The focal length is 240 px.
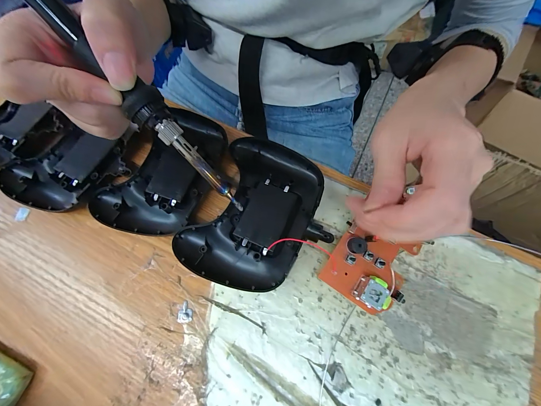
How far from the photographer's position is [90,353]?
170 millimetres

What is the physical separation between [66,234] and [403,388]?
286 mm

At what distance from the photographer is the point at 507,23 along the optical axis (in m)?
0.235

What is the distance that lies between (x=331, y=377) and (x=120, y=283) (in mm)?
170

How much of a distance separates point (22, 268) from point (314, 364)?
24.3 cm

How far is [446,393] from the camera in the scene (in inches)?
6.08

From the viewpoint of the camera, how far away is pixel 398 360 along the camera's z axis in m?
0.162

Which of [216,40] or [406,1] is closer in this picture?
[406,1]

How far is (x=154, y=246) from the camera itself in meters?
0.200

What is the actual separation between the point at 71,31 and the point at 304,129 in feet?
0.934

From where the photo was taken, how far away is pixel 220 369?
162mm

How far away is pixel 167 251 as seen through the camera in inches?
7.80

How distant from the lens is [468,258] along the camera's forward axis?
0.183 metres

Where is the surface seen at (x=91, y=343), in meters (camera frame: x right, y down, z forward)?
(-0.129, 0.102, 0.172)

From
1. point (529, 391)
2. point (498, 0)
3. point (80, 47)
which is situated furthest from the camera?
point (498, 0)

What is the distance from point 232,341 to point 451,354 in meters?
0.150

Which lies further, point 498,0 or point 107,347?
point 498,0

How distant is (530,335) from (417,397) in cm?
9.2

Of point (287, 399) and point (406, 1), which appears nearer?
point (287, 399)

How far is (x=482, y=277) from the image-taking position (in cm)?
17.9

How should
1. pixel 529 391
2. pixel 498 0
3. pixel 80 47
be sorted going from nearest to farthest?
pixel 80 47
pixel 529 391
pixel 498 0

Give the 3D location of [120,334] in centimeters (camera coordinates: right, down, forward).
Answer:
(-11.0, 9.7, 17.4)

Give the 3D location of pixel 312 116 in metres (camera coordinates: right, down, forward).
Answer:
(0.063, -0.128, 0.354)
